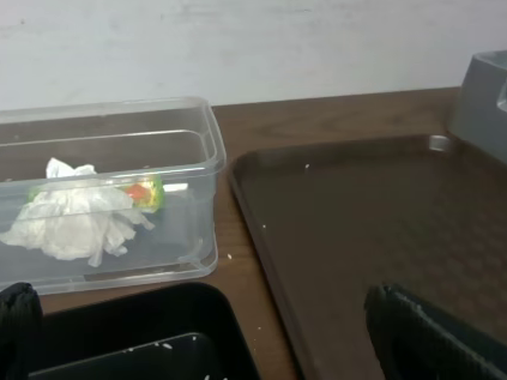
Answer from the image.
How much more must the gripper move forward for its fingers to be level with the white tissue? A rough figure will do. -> Approximately 167 mm.
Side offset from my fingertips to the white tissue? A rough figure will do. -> It comes to 94 mm to the left.
